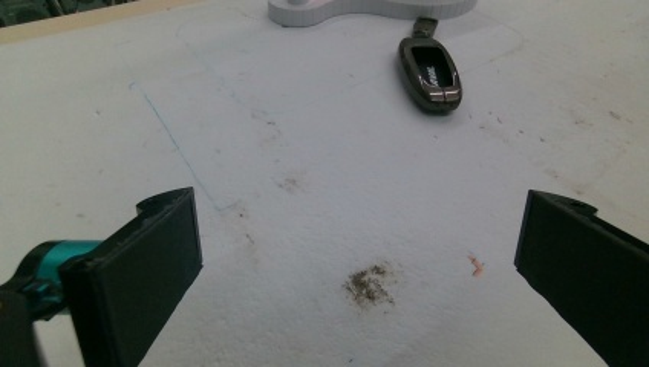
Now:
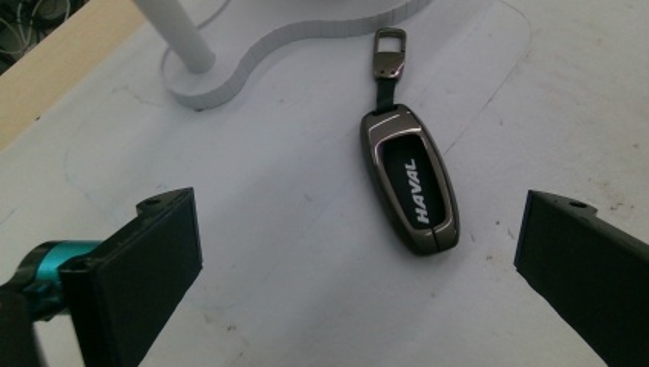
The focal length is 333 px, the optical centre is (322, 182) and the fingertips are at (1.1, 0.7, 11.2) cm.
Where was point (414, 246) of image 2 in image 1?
[426, 110]
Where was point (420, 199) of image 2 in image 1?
[434, 81]
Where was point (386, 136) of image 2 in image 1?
[417, 44]
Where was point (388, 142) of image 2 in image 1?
[417, 49]
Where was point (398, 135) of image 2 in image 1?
[426, 46]
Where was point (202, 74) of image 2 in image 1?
[296, 4]
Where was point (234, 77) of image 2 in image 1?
[318, 10]
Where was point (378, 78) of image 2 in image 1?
[415, 33]
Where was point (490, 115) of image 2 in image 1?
[491, 66]
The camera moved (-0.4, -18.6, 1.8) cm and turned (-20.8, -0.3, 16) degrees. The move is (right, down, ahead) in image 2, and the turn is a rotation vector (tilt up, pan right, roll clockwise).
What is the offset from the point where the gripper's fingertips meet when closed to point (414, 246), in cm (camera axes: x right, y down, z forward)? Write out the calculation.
Same point in image 1: (426, 110)
Lens distortion: small
With the camera's turn undone = (426, 110) rotated by (20.8, 0.3, -16) degrees = (400, -67)
Disparity in y = -67 - 246 = -313 px
Pixels from centre = -67 - 182 = -249 px
Depth = (focal length * move down - pixels from centre * move ahead) / disparity = (333 * (-18.6) - (-249) * 1.8) / (-313) = (-6193.8 - (-448.2)) / (-313) = -5745.6 / (-313) = 18.4 cm
Right of the camera = (x - centre x) * depth / focal length = (414 - 322) * 18.4 / 333 = 5.1 cm
Down from the camera = (y - centre y) * depth / focal length = (246 - 182) * 18.4 / 333 = 3.5 cm
Offset = (right, down, depth) - fingertips = (5.1, 3.5, 18.4) - (1.1, 0.7, 11.2) = (4.0, 2.8, 7.2) cm
Between the fingers? no
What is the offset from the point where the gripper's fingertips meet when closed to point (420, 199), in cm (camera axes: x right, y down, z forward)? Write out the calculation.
Same point in image 1: (434, 81)
Lens distortion: small
With the camera's turn undone = (434, 81) rotated by (20.8, 0.3, -16) degrees = (403, -111)
Disparity in y = -111 - 199 = -310 px
Pixels from centre = -111 - 182 = -293 px
Depth = (focal length * move down - pixels from centre * move ahead) / disparity = (333 * (-18.6) - (-293) * 1.8) / (-310) = (-6193.8 - (-527.4)) / (-310) = -5666.4 / (-310) = 18.3 cm
Right of the camera = (x - centre x) * depth / focal length = (420 - 322) * 18.3 / 333 = 5.4 cm
Down from the camera = (y - centre y) * depth / focal length = (199 - 182) * 18.3 / 333 = 0.9 cm
Offset = (right, down, depth) - fingertips = (5.4, 0.9, 18.3) - (1.1, 0.7, 11.2) = (4.3, 0.2, 7.1) cm
Between the fingers? no
